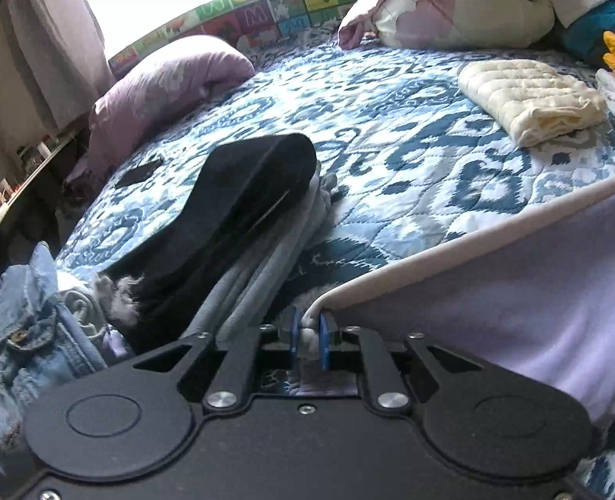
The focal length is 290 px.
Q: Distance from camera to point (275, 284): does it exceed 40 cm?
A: nope
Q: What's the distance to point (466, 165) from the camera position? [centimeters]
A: approximately 26.9 cm
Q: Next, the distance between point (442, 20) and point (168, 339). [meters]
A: approximately 0.893 m
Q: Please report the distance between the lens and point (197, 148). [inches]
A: approximately 22.6 in
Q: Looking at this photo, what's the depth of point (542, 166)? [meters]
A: approximately 0.234 m
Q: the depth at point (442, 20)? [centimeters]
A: approximately 52.8 cm
